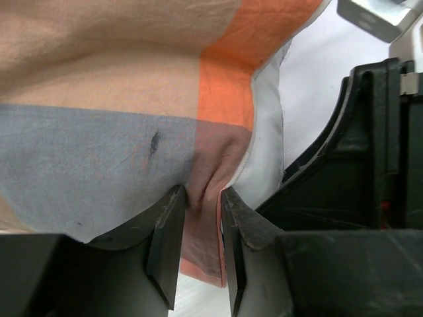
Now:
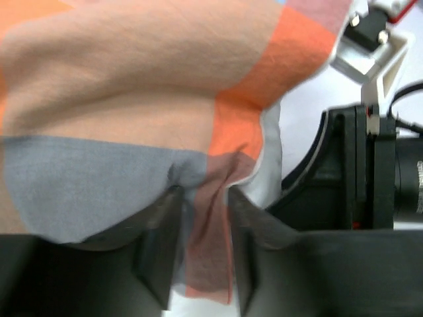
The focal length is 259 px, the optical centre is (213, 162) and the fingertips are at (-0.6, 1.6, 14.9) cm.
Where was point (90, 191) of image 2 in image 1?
[68, 163]
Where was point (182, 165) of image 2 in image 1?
[167, 133]
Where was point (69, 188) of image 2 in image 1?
[45, 161]
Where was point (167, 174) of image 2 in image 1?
[150, 143]
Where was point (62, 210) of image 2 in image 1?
[41, 184]
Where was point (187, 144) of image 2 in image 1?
[170, 110]
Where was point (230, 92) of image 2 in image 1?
[216, 49]
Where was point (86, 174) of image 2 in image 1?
[61, 145]
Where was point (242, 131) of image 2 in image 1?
[232, 94]
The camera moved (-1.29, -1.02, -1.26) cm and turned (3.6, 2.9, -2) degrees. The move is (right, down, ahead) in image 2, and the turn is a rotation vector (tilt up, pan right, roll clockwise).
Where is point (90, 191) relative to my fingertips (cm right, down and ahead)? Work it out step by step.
Match in image 1: (68, 163)
Lens distortion: small
Without the rotation = (68, 163) rotated by (-3.6, -2.9, 2) degrees = (50, 174)
Shift in x = 50 - 90 = -40 px
Pixels from centre = 50 - 213 = -163 px
Depth = (focal length * move right - pixels from centre * move ahead) / shift = (259 * (-1.29) - (-163) * (-1.26)) / (-40) = (-334.11 - 205.38) / (-40) = -539.49 / (-40) = 13.5 cm
Right of the camera = (x - centre x) * depth / focal length = (90 - 213) * 13.5 / 259 = -6.4 cm
Down from the camera = (y - centre y) * depth / focal length = (191 - 162) * 13.5 / 259 = 1.5 cm
Offset = (right, down, depth) - fingertips = (-6.4, 1.5, 13.5) - (-0.6, 1.6, 14.9) = (-5.8, -0.1, -1.4) cm
Between the fingers? no
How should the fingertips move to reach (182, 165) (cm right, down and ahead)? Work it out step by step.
Match in image 1: (167, 133)
Lens distortion: small
Without the rotation = (167, 133) rotated by (-3.6, -2.9, 2) degrees = (154, 147)
Shift in x = 154 - 182 = -28 px
Pixels from centre = 154 - 213 = -59 px
Depth = (focal length * move right - pixels from centre * move ahead) / shift = (259 * (-1.29) - (-59) * (-1.26)) / (-28) = (-334.11 - 74.34) / (-28) = -408.45 / (-28) = 14.6 cm
Right of the camera = (x - centre x) * depth / focal length = (182 - 213) * 14.6 / 259 = -1.7 cm
Down from the camera = (y - centre y) * depth / focal length = (165 - 162) * 14.6 / 259 = 0.2 cm
Offset = (right, down, depth) - fingertips = (-1.7, 0.2, 14.6) - (-0.6, 1.6, 14.9) = (-1.1, -1.4, -0.3) cm
Between the fingers? maybe
